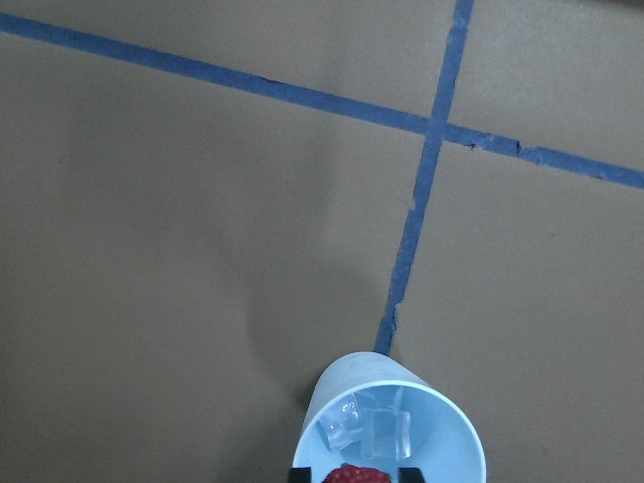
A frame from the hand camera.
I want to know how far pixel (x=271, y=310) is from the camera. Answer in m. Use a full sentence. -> Pixel (x=271, y=310) is at a depth of 0.264 meters.
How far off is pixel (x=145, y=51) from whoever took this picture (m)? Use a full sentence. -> Looking through the camera, pixel (x=145, y=51) is about 0.255 meters away.
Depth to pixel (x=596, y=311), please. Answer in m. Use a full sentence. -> Seen from the camera, pixel (x=596, y=311) lies at a depth of 0.271 meters.
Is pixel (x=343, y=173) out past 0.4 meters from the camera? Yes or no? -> no
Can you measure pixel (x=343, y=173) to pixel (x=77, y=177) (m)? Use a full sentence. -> The 3D distance between pixel (x=343, y=173) and pixel (x=77, y=177) comes to 0.146 meters.
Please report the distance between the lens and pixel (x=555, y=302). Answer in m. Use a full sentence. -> As far as I can tell, pixel (x=555, y=302) is 0.270 meters from the camera.
